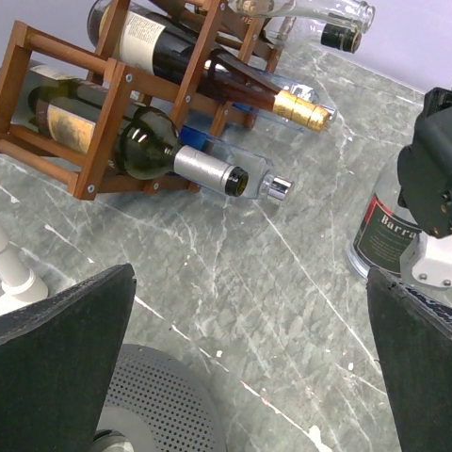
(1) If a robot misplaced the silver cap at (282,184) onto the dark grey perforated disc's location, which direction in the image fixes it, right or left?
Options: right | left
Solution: right
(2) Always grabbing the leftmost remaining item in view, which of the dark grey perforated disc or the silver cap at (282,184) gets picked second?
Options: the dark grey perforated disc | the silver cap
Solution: the silver cap
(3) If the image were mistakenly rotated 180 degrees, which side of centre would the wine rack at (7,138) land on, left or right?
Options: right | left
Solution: right
